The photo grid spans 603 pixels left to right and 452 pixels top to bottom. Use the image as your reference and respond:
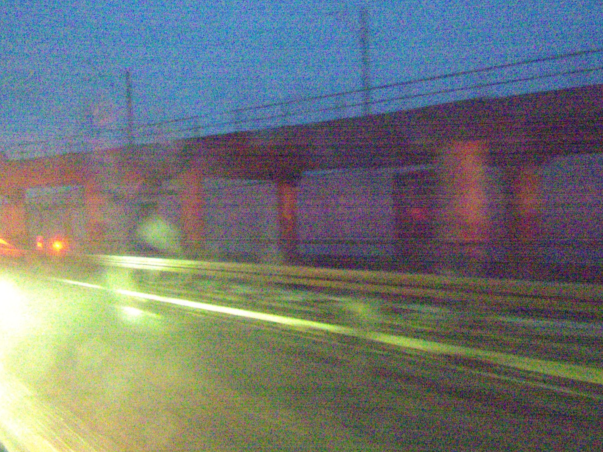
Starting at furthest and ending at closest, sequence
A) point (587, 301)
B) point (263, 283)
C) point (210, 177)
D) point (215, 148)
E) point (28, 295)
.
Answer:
point (210, 177) → point (215, 148) → point (28, 295) → point (263, 283) → point (587, 301)

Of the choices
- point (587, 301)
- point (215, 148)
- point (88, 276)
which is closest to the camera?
point (587, 301)

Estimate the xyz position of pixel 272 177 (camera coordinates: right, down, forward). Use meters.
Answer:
(-1.69, -2.76, 23.25)

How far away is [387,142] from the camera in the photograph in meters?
15.7

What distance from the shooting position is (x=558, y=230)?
73.6ft

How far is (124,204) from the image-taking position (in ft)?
158

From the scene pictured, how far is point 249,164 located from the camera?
1994 centimetres

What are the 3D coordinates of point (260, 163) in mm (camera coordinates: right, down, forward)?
(-2016, -2976, 19591)

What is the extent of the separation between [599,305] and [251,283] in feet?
21.2

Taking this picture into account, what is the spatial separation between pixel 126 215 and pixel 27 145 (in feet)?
101

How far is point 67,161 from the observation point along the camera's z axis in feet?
77.7

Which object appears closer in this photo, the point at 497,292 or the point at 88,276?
the point at 497,292

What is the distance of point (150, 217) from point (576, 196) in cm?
4555

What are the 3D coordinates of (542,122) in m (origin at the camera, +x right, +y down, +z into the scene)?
(7.57, -3.17, 12.85)

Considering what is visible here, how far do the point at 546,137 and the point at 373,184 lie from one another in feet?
53.7

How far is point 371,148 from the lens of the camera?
16433 millimetres

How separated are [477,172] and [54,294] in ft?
37.6

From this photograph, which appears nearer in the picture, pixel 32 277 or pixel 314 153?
pixel 32 277

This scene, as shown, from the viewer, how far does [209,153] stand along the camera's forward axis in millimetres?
18651

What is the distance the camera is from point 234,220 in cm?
4040

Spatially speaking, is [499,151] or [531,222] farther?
[531,222]

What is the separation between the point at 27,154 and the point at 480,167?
27.4 metres

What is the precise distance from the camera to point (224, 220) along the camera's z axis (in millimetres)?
41427
